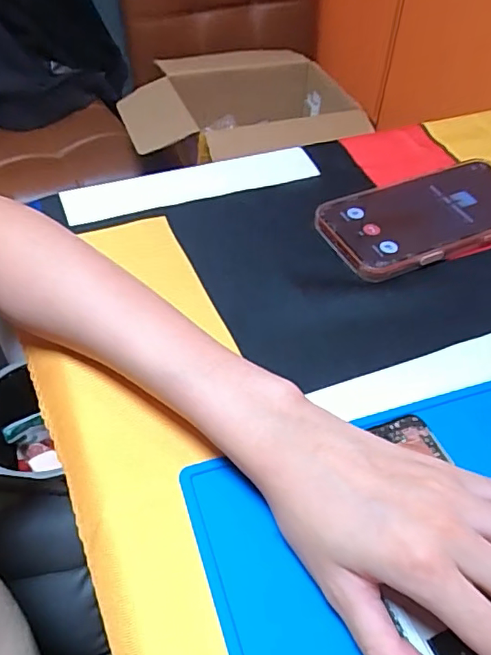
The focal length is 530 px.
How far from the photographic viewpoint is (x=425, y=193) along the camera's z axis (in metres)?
0.418

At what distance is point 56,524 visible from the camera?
0.427 meters

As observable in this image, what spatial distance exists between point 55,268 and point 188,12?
102.4cm

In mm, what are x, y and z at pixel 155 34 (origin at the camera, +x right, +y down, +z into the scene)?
(-175, -570, 1128)

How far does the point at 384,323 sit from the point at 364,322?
1.2cm

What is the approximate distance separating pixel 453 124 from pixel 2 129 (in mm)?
938

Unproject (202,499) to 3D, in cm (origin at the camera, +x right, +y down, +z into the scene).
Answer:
(-2.1, 8.6, 25.6)

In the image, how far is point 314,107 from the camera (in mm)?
1064

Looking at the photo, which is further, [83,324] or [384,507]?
[83,324]

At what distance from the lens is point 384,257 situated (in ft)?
1.215

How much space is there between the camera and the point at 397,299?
1.152 ft

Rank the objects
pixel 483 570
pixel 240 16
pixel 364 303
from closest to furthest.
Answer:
pixel 483 570, pixel 364 303, pixel 240 16

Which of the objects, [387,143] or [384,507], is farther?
[387,143]

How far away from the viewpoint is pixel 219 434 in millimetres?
242

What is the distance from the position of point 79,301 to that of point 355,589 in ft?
0.636

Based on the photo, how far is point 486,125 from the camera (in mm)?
509

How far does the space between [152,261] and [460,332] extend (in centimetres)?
20.9

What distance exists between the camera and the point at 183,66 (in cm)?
105.3

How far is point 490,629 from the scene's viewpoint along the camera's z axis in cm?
17.5

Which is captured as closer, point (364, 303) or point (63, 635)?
point (364, 303)

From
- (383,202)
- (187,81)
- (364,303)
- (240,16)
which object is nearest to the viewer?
(364,303)

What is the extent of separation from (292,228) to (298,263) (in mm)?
37

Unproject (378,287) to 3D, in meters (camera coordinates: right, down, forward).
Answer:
(0.090, -0.026, 0.361)
